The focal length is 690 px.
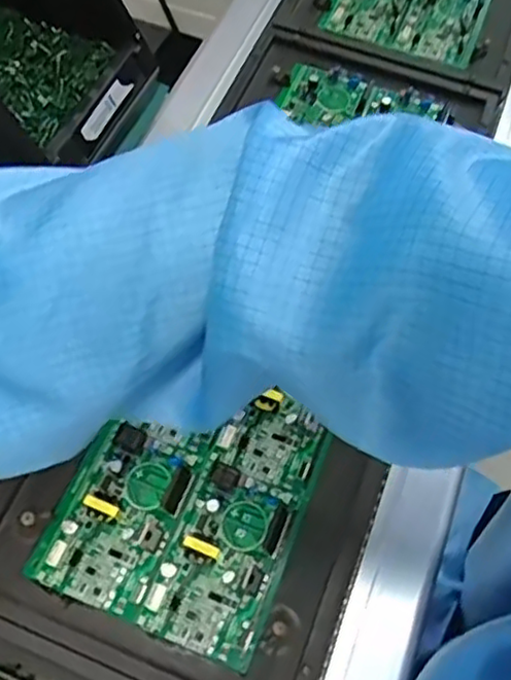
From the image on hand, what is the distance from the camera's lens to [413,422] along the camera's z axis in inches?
10.40

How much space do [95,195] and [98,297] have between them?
4.1 centimetres

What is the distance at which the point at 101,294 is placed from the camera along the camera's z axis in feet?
0.876

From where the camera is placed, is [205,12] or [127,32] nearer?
[127,32]

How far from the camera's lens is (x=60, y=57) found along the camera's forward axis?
0.563m

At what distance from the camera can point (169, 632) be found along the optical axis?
0.433 meters

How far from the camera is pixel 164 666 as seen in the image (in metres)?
0.423

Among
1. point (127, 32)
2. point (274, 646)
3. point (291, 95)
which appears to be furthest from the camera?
point (291, 95)

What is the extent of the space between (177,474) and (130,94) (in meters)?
0.309

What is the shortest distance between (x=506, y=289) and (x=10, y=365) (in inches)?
7.35

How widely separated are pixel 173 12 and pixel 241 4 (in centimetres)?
26.0

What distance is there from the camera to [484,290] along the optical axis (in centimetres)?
21.4

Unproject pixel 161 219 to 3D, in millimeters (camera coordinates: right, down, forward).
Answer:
(-36, -47, 264)

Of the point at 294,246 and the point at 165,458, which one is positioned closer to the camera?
the point at 294,246

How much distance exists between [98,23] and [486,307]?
0.462 m

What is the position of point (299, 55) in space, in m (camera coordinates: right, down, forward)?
(0.041, -0.267, 0.625)

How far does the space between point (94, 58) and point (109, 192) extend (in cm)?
34.7

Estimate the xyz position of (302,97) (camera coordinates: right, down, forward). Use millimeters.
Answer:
(43, -222, 611)

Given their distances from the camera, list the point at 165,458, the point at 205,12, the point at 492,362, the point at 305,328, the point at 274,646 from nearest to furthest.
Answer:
1. the point at 492,362
2. the point at 305,328
3. the point at 274,646
4. the point at 165,458
5. the point at 205,12

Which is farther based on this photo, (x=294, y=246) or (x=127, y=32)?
(x=127, y=32)

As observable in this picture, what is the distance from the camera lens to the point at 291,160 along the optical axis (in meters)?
0.254

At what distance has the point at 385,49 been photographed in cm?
63.7

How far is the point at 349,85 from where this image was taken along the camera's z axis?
620mm
